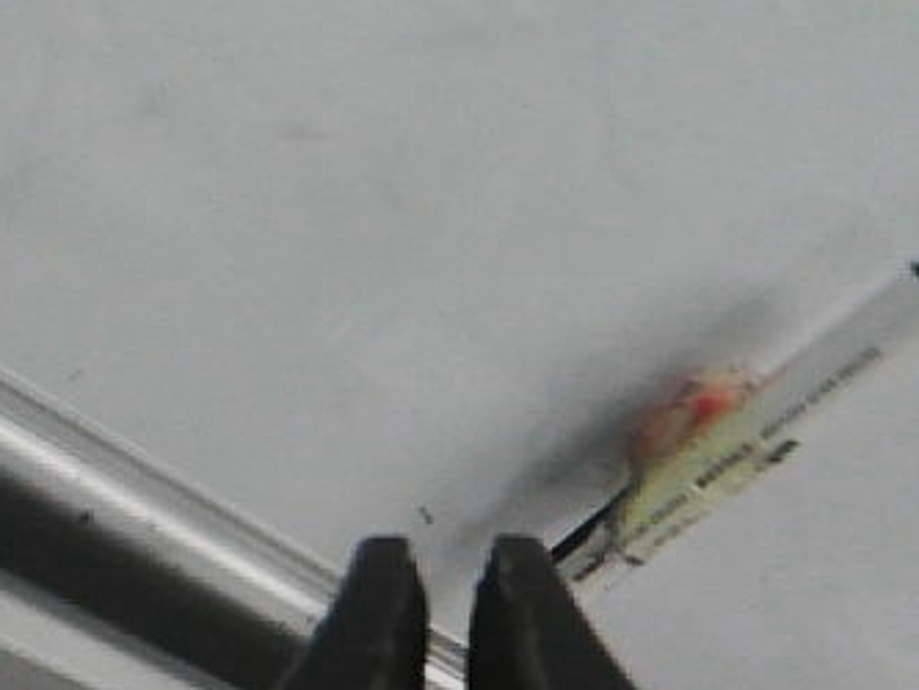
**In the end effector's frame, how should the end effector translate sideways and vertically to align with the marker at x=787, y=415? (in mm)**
Right 72 mm, then down 60 mm

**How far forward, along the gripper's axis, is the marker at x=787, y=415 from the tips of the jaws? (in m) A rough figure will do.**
Around 0.16 m

